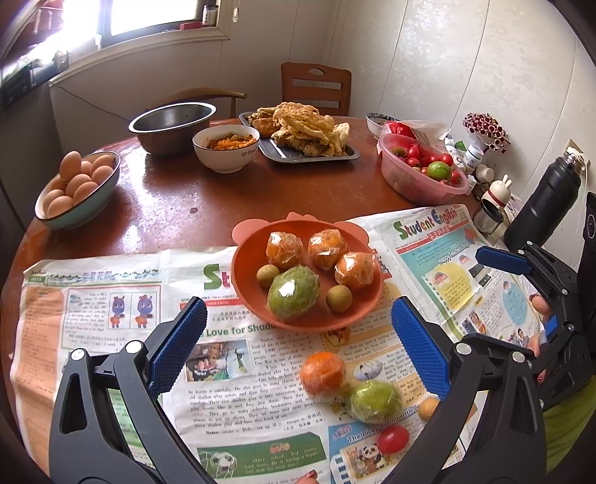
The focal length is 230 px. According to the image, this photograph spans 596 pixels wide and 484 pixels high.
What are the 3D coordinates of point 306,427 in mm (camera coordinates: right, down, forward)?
(7, 159, 145)

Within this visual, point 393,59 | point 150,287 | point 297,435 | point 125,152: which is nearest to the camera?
point 297,435

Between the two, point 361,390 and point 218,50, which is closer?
point 361,390

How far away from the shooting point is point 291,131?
1.358ft

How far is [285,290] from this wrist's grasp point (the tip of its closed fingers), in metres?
0.06

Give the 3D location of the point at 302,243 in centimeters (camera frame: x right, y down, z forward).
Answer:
(0.5, 0.6, 24.8)

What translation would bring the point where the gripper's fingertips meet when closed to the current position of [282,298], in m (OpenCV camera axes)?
(-0.012, 0.014, 0.052)

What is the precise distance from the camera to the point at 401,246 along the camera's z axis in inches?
12.15

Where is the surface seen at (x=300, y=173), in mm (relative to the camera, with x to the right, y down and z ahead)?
(4, -114, 396)

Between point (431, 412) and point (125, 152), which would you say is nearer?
point (431, 412)

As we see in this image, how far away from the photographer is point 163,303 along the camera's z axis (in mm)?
199

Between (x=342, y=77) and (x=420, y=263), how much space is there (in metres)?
1.16

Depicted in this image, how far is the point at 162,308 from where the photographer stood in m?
0.20

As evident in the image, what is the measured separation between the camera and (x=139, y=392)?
44mm

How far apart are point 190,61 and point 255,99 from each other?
0.44 m

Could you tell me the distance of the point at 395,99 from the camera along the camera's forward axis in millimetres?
884

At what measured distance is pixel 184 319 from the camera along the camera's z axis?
89 millimetres

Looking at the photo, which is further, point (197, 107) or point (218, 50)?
point (218, 50)

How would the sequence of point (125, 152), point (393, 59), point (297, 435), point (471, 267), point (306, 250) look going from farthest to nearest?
point (393, 59)
point (125, 152)
point (471, 267)
point (306, 250)
point (297, 435)

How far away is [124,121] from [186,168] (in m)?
0.86

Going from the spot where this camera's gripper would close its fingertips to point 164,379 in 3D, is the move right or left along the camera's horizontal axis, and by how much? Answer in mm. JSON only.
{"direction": "left", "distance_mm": 49}

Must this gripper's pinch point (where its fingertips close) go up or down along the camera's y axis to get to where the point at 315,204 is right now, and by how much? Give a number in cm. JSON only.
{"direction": "up", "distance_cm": 8.6}

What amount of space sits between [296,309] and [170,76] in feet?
3.81

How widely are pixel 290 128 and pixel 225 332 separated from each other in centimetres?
38.3

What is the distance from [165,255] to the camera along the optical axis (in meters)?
0.23

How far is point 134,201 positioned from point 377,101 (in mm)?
1145

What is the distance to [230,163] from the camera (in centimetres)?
33.5
